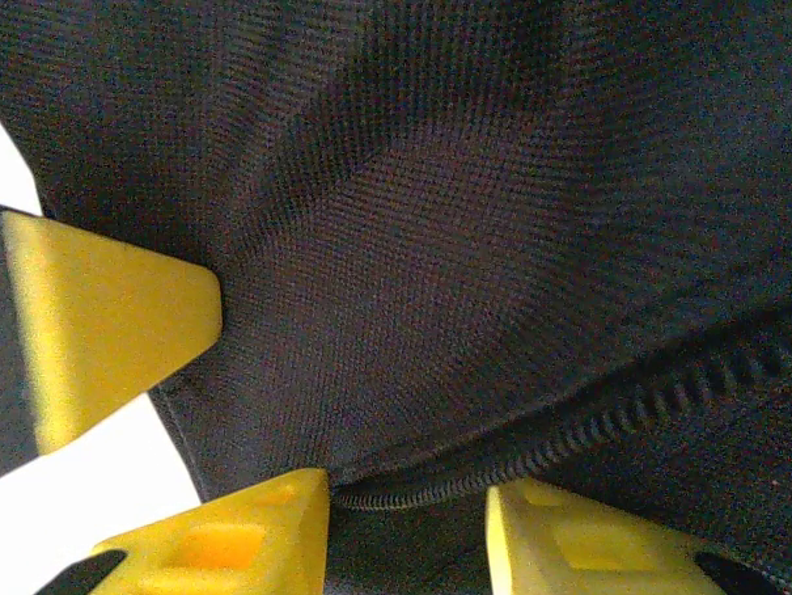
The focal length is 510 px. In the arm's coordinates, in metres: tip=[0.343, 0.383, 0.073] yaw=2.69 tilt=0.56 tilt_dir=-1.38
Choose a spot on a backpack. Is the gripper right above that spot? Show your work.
Backpack: pixel (447, 237)
Where the gripper would land: (410, 499)
Error right in the picture ≈ 0.010 m
Error up in the picture ≈ 0.045 m
Picture right, in the arm's axes = (cos(yaw), sin(yaw)) = (cos(2.69), sin(2.69)) = (-0.900, 0.436)
Picture up, in the arm's axes = (-sin(yaw), cos(yaw)) = (-0.436, -0.900)
Move = error right × picture right + error up × picture up = 0.010 × (-0.900, 0.436) + 0.045 × (-0.436, -0.900) = (-0.029, -0.036) m
Target = tip + move = (0.343, 0.383) + (-0.029, -0.036) = (0.314, 0.347) m
Distance to move = √((-0.029)² + (-0.036)²) = 0.046 m
Lined up (within 0.02 m)? 0.046 ≥ 0.02, so no
